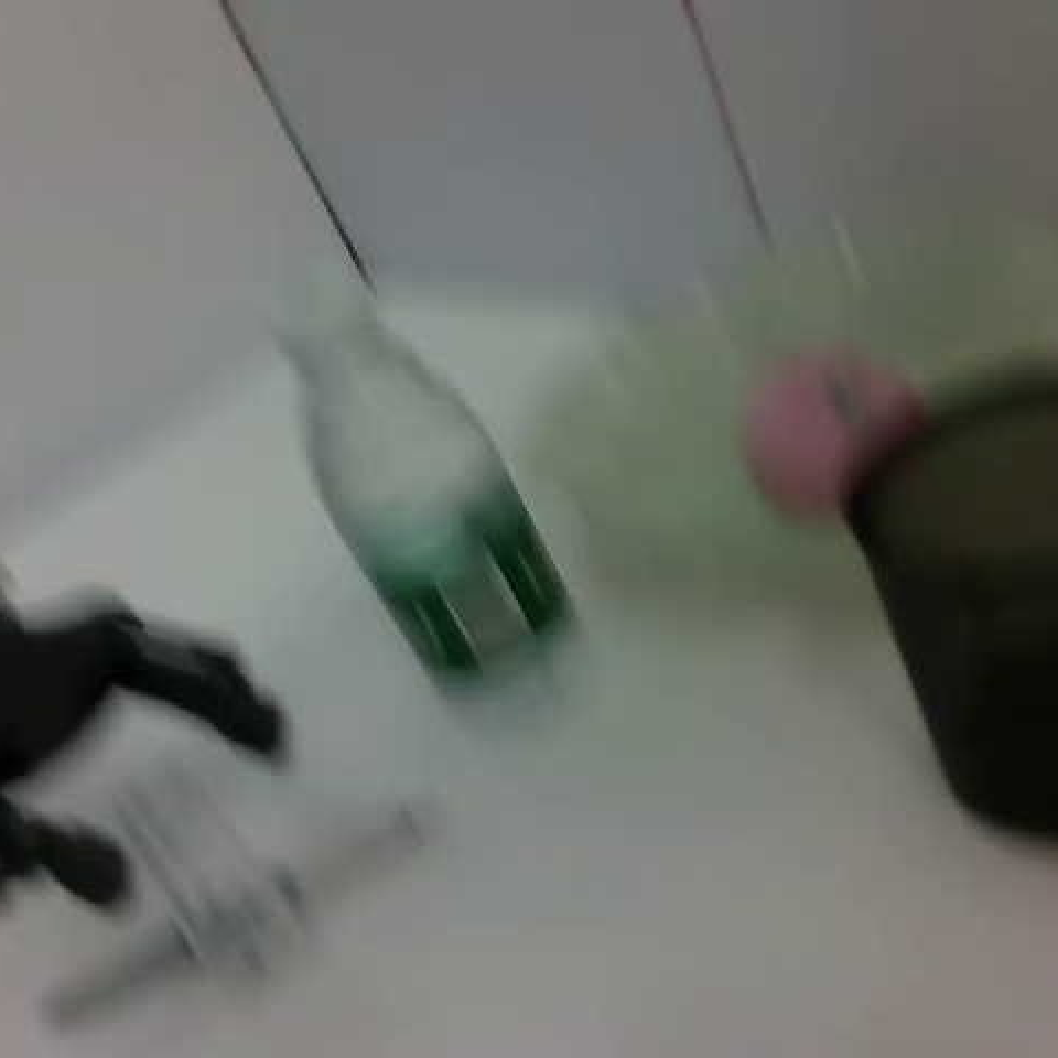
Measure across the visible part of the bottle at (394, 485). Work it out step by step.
Actual size ≈ 5.7 cm
Edge pixels: (334, 520), (485, 434)
Size in pixels = √((485 - 334)² + (520 - 434)²) = 174 px
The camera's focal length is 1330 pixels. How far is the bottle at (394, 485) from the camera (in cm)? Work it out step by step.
Distance = focal length × actual size / size in pixels = 1330 × 5.7 / 174 = 43.6 cm
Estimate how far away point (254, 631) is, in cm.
66.6
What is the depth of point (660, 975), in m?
0.377
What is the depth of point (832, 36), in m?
0.519
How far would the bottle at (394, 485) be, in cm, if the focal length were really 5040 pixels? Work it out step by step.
Distance = focal length × actual size / size in pixels = 5040 × 5.7 / 174 = 165.1 cm
